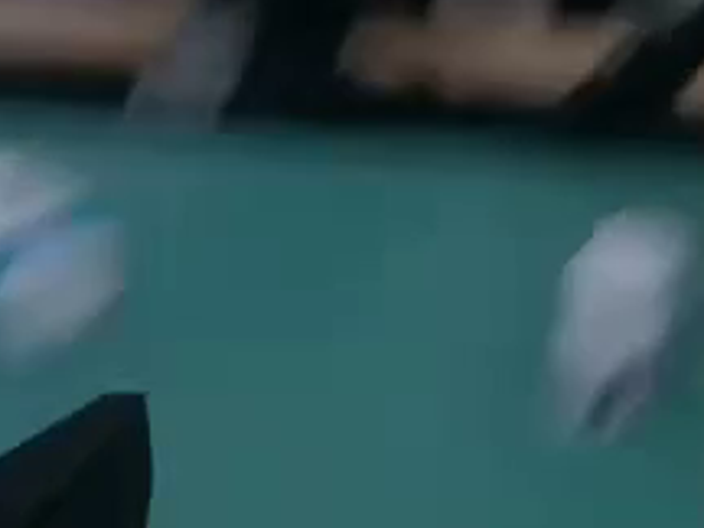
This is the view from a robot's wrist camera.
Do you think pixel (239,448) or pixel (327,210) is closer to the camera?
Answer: pixel (239,448)
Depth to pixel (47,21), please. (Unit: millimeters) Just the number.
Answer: 648
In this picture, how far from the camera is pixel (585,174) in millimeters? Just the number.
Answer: 539
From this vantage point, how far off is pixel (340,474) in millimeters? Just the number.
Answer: 372
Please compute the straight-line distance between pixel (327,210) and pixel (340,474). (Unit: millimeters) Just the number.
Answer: 164
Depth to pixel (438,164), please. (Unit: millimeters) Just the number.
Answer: 539
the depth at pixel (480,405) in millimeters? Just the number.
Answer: 403
